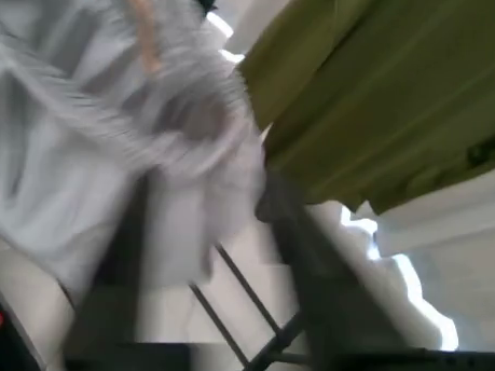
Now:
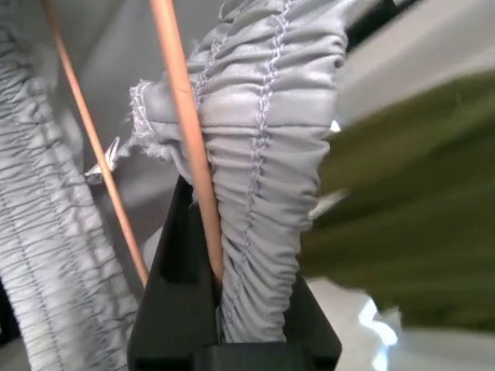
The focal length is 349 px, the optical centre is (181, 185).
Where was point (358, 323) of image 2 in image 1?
[342, 226]
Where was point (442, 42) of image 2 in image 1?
out of view
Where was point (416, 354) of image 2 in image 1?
[399, 231]
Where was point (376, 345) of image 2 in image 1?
[366, 238]
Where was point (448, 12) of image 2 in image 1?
out of view
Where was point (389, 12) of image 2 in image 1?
out of view
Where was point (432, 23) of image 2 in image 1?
out of view
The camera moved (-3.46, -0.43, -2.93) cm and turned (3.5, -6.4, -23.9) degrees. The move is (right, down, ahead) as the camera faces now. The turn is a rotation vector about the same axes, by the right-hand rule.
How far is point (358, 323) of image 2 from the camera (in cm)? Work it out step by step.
Same point in image 1: (342, 226)
Lens distortion: small
Without the rotation = (342, 226) rotated by (-3.5, 6.4, 23.9) degrees = (356, 325)
Shift in x = 356 − 358 = -2 px, too small to triangulate
Depth by eye ≈ 122.1 cm
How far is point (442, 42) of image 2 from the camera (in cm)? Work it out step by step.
Same point in image 1: out of view, so can't triangulate
Depth by eye ≈ 102.4 cm
